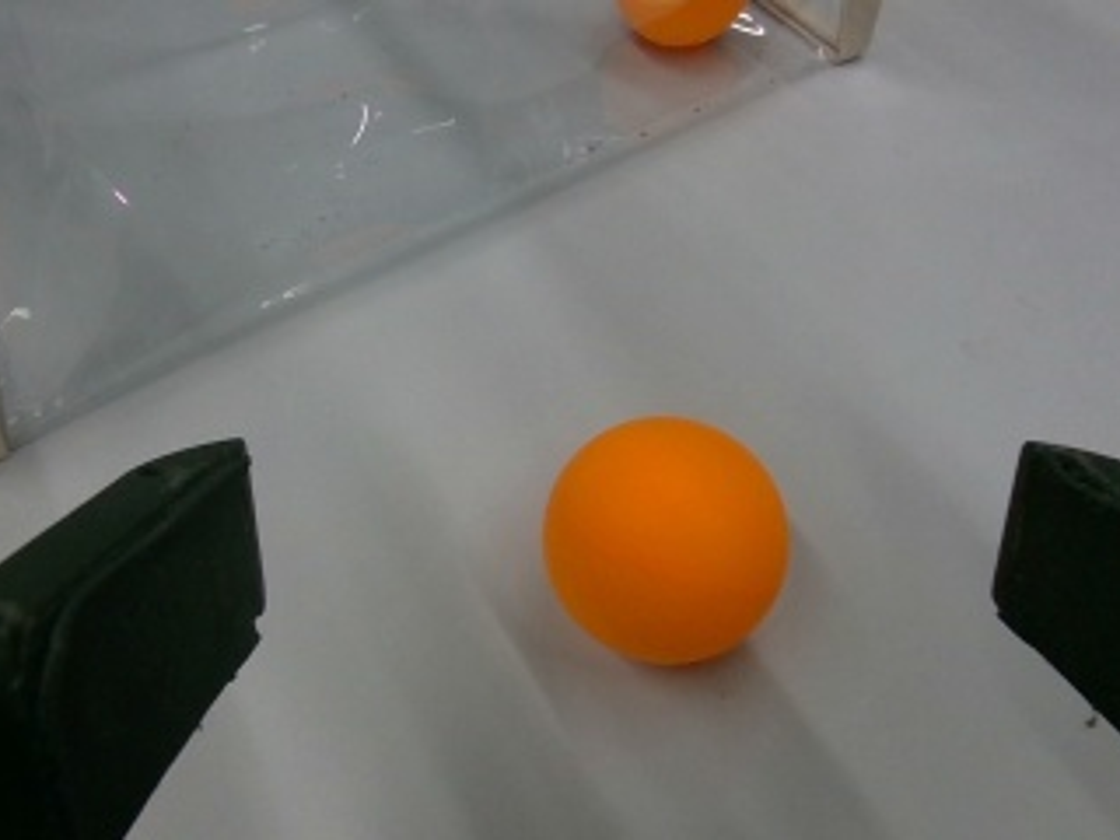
1. narrower than 0.7 inches, the orange printed ping-pong ball at (663, 523)? (Y/N)
N
2. i need the depth for the orange printed ping-pong ball at (663, 523)
Report lengths in inches. Number only.
4.3
